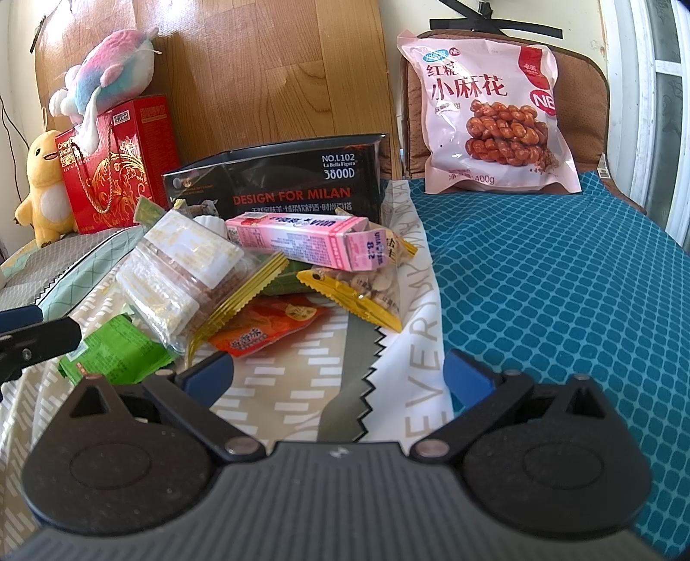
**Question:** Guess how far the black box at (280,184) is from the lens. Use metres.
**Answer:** 0.243 m

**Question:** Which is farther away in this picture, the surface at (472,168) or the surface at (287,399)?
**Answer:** The surface at (472,168)

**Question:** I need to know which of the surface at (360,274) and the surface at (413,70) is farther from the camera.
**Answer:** The surface at (413,70)

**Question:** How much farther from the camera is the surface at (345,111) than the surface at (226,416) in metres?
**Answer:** 0.298 m

